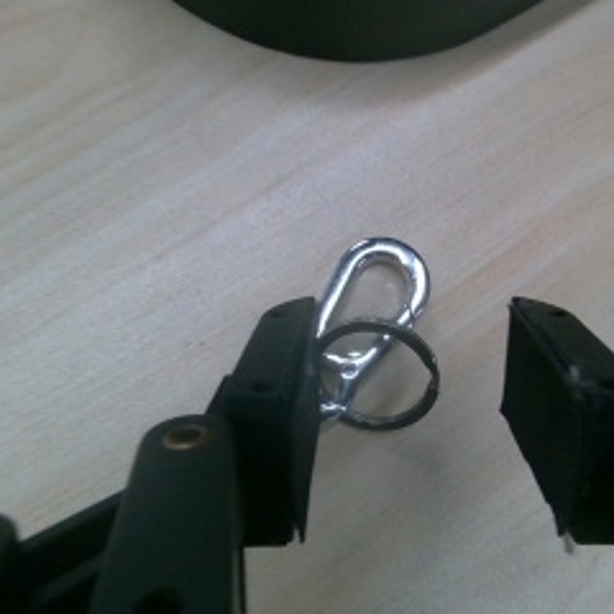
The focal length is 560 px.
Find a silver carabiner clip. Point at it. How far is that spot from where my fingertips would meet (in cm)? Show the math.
Where the fingertips would meet: at (411, 339), depth ≈ 11.2 cm
Silver carabiner clip: at (351, 364), depth ≈ 13.3 cm
Ahead = object depth − fingertip depth = 13.3 − 11.2 = 2.1 cm
Right of the fingertips ≈ -1.2 cm
Down from the fingertips ≈ 0.7 cm
Distance = √(ahead² + right² + down²) = √(2.1² + (-1.2)² + 0.7²) = 2.5 cm
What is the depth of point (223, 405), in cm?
7.3
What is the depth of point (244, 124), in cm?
13.6
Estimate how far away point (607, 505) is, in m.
0.075
